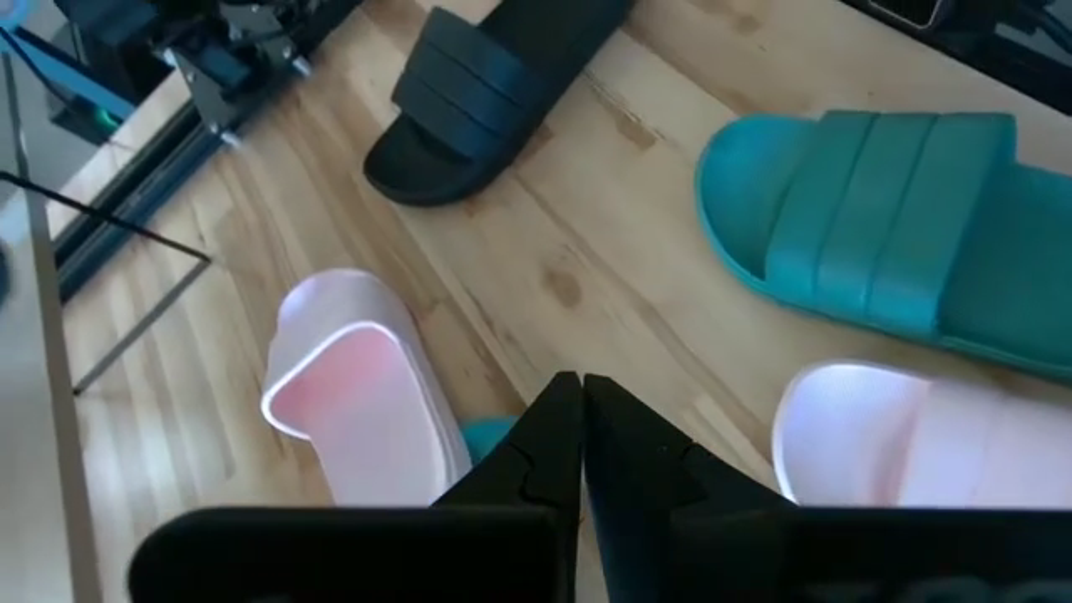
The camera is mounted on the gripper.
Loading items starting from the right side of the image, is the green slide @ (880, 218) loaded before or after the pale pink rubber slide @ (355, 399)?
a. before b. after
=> a
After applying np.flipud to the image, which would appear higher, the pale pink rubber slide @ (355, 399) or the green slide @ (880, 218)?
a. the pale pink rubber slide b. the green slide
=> a
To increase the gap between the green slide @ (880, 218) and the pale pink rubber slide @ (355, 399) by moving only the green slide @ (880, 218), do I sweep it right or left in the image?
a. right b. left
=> a
